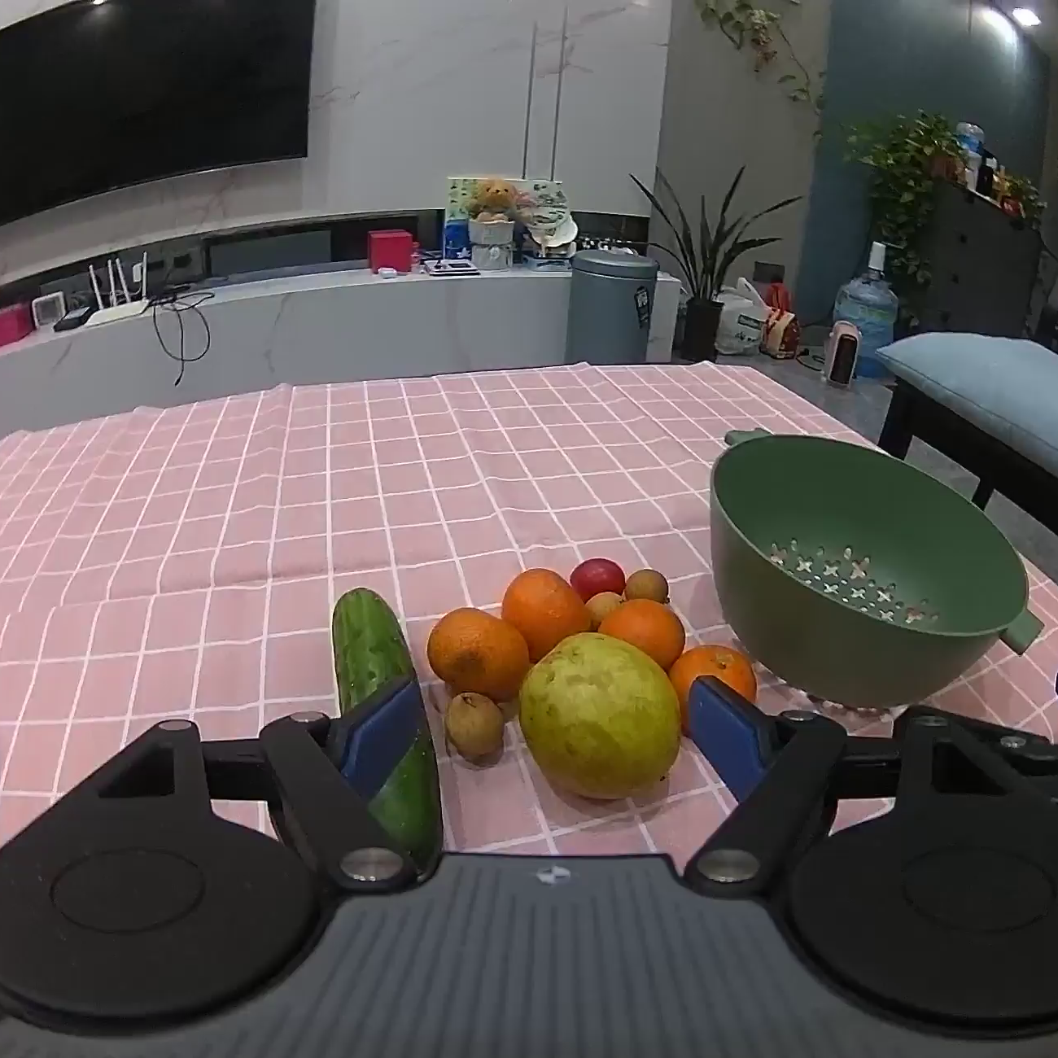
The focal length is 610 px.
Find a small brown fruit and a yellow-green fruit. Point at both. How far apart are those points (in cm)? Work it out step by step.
Small brown fruit: at (474, 721), depth ≈ 25.1 cm
Yellow-green fruit: at (596, 706), depth ≈ 22.4 cm
Offset in the image plane ≈ 5.2 cm
Depth offset = 25.1 - 22.4 = 2.7 cm
Total distance = √(offset in the image plane² + depth offset²) = √(5.2² + 2.7²) = 5.9 cm
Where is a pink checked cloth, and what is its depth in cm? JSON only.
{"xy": [94, 582], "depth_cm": 32.0}
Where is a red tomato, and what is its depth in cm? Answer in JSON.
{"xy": [596, 574], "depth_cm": 34.0}
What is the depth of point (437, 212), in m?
1.744
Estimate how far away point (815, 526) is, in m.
0.400
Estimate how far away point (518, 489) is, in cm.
44.9
